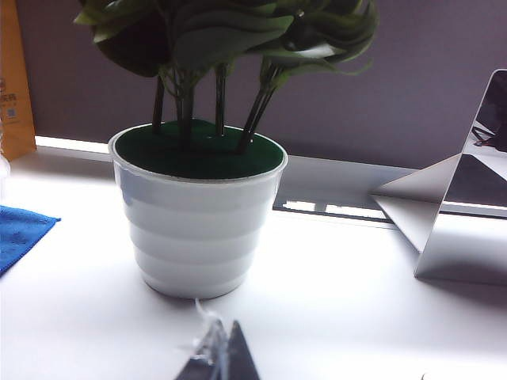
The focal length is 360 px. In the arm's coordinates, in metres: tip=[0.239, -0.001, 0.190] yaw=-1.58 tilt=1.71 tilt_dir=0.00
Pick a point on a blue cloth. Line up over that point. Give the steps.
Blue cloth: pixel (19, 233)
Going straight down, the gripper lands: below the image
Gap right in the image ≈ -0.246 m
Gap up in the image ≈ 0.275 m
Image right, in the arm's axes = (cos(yaw), sin(yaw)) = (cos(-1.58), sin(-1.58)) = (-0.009, -1.000)
Image up, in the arm's axes = (-sin(yaw), cos(yaw)) = (1.000, -0.009)
Move = gap right × image right + gap up × image up = -0.246 × (-0.009, -1.000) + 0.275 × (1.000, -0.009) = (0.277, 0.244) m
Goal = tip + move = (0.239, -0.001) + (0.277, 0.244) = (0.516, 0.243) m
Length of the move = √(0.277² + 0.244²) = 0.369 m
Lined up before the move (within 0.02 m)? 0.369 ≥ 0.02, so no
